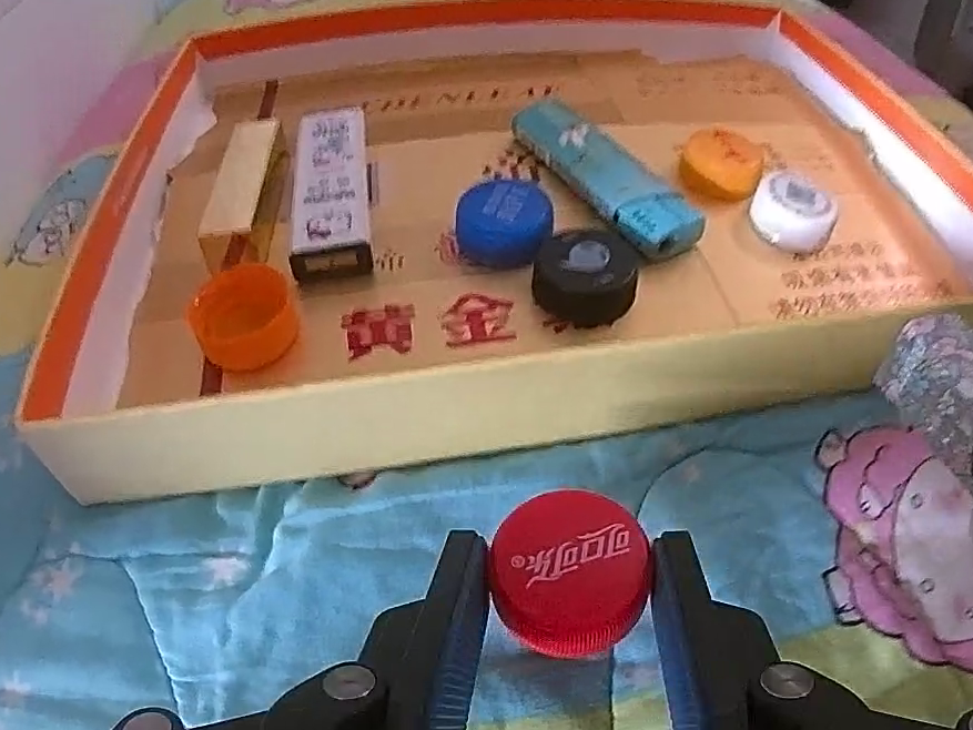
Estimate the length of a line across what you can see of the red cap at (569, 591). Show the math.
Real size: about 3.1 cm
Endpoints: (569, 489), (569, 656)
Size in pixels = 656 - 489 = 167 px
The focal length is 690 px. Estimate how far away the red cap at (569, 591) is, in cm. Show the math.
Depth = focal length * real size / size in pixels = 690 * 3.1 / 167 = 12.8 cm
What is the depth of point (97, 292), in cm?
16.1
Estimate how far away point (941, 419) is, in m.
0.13
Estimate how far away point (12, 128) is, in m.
0.21
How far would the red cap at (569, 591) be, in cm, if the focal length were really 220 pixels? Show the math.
Depth = focal length * real size / size in pixels = 220 * 3.1 / 167 = 4.1 cm
